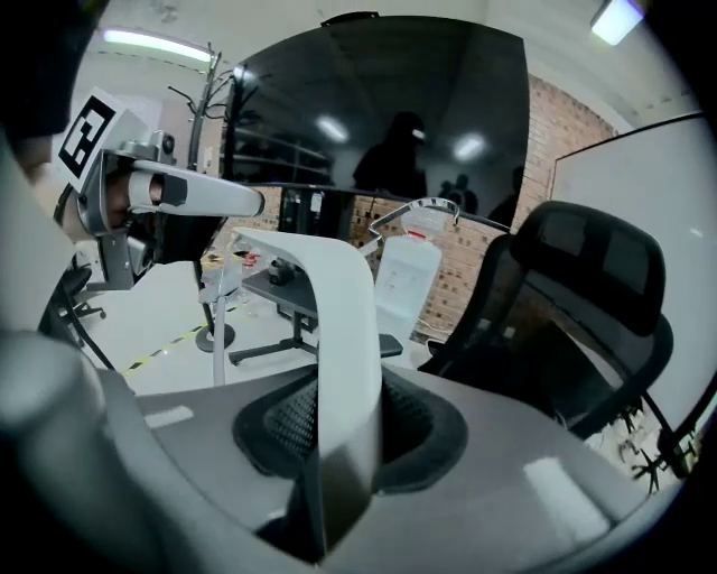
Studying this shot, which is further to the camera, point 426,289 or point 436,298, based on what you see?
point 436,298

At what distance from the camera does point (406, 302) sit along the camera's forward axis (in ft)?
2.90

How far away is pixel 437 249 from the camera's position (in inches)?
30.99

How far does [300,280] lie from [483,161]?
0.74 meters

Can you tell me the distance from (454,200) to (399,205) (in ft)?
2.52

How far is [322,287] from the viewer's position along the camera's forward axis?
98 millimetres

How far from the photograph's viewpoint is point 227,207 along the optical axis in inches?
3.74

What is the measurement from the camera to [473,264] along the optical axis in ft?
3.33

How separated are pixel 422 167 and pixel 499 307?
15.52 inches

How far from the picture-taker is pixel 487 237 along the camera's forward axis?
36.35 inches

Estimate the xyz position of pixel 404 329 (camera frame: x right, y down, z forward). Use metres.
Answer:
(0.285, 0.273, 0.930)

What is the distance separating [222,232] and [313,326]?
2.02m

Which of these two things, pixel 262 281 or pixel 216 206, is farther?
pixel 262 281

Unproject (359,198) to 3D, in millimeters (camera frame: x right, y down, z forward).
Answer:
(26, -602, 1156)

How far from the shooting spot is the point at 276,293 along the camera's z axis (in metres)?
0.58

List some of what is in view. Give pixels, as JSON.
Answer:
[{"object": "hook", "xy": [433, 202]}, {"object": "coat rack", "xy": [207, 101]}, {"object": "white hanger", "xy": [336, 326]}]

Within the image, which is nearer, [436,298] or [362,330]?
[362,330]

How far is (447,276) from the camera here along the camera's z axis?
3.639ft
